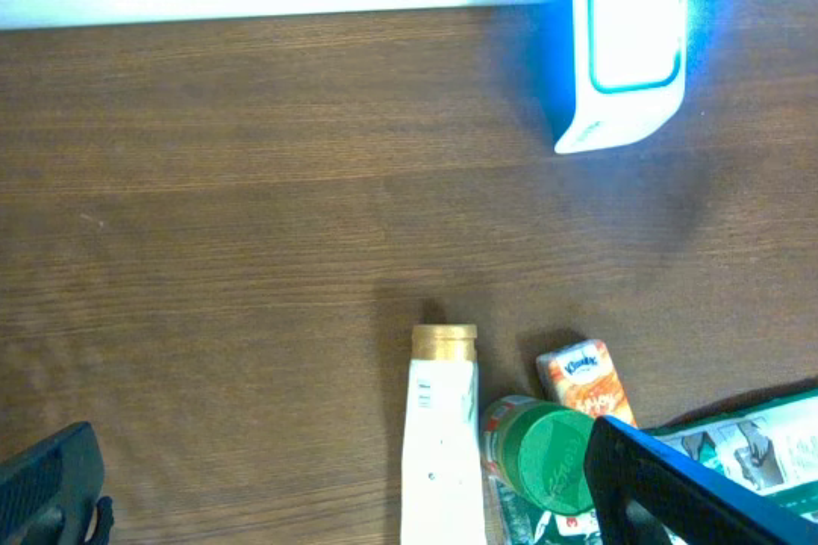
If objects in the photo were listed from top to bottom, which of the white barcode scanner located at 623,53 or the small jar located at 535,432 would come later?
Answer:
the small jar
Which way, right or left, should a helper shove the small jar located at 535,432, as seen by the camera, so the gap between it and the gripper grows?
Answer:
right
Scanning this image right to left, as in Arabic, would you reach the small jar located at 535,432 before or after the centre?
Answer:
before
